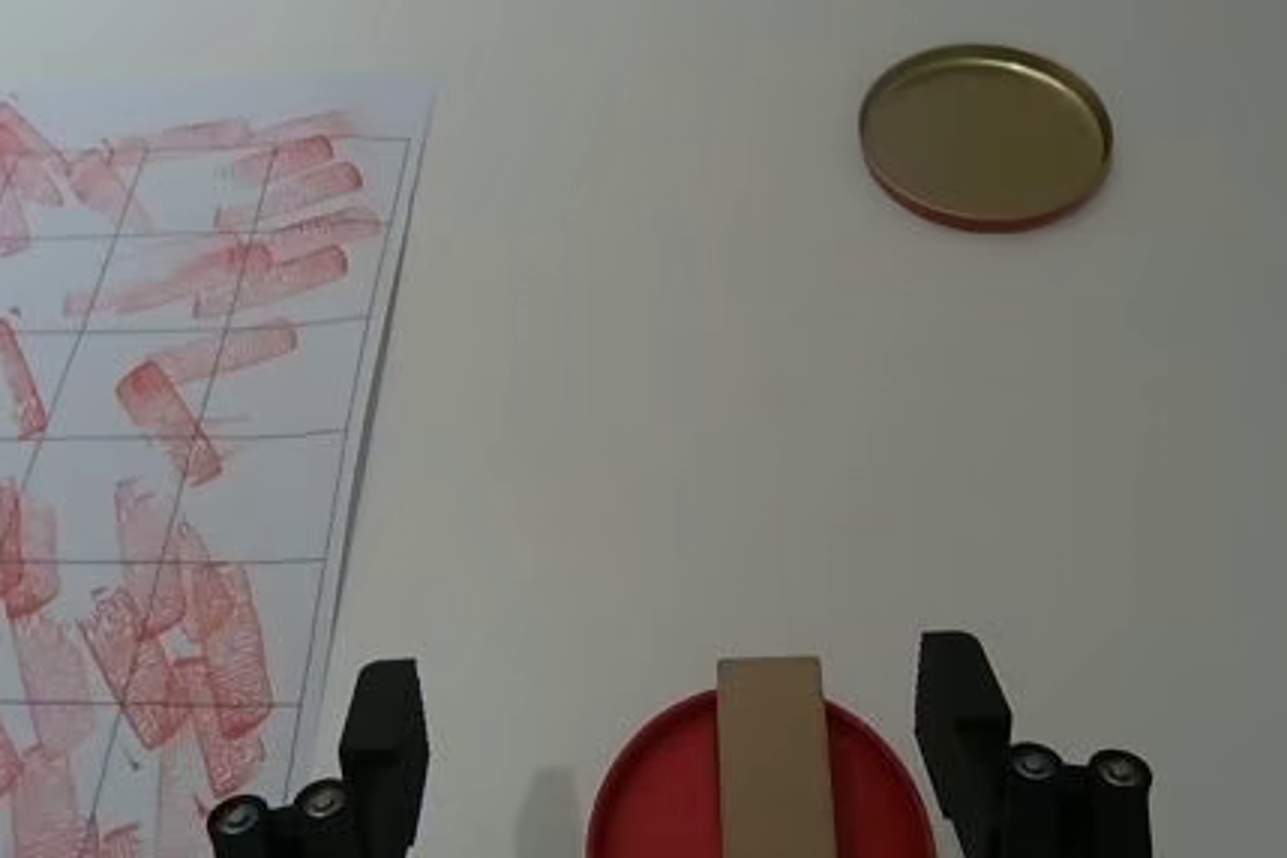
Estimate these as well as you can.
the brass-coloured disc camera distance: 0.316 metres
width (the brass-coloured disc): 0.066 metres
dist the stamp at pixel x=769, y=784 to the red dish at pixel x=646, y=844: 0.041 metres
